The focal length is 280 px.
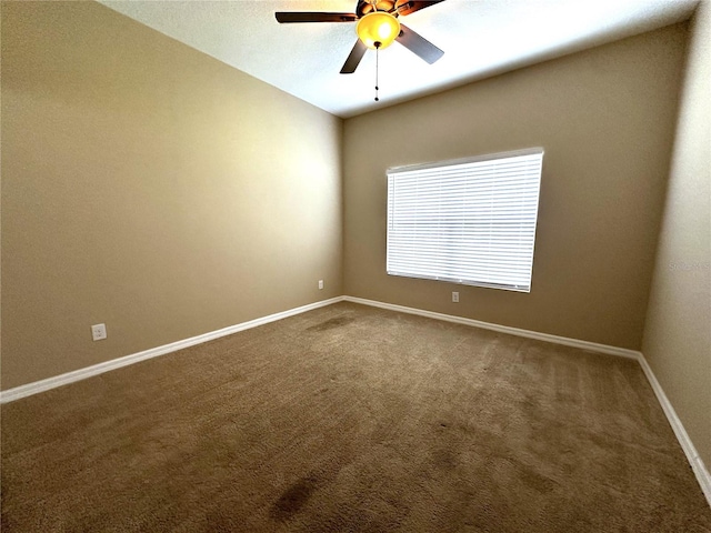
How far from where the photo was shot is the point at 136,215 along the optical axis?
2.32 m

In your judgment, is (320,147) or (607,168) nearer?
(607,168)

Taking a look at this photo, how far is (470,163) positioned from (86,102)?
3461mm

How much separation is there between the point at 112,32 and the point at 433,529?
12.0 ft

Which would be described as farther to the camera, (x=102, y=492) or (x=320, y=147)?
(x=320, y=147)

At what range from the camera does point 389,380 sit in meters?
2.13

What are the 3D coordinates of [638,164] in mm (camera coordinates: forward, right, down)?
(2326, 2370, -852)

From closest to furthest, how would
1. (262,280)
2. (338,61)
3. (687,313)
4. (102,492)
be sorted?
(102,492) < (687,313) < (338,61) < (262,280)

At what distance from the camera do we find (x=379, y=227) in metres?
3.98

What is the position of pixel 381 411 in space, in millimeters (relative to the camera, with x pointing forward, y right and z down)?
(1777, 167, 929)

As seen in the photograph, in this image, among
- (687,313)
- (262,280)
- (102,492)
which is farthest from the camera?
(262,280)

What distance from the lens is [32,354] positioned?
193 cm

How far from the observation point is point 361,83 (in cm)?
306

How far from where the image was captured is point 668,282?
2.02m

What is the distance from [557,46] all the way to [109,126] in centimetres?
375

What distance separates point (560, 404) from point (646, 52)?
284 cm

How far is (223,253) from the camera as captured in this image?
293cm

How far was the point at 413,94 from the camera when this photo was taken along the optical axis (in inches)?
131

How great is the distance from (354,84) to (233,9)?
1368 mm

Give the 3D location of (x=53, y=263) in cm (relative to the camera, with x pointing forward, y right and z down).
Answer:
(197, -214, -2)

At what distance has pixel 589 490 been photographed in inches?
48.6

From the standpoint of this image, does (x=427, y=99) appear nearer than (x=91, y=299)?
No

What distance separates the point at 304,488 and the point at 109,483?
0.89 metres
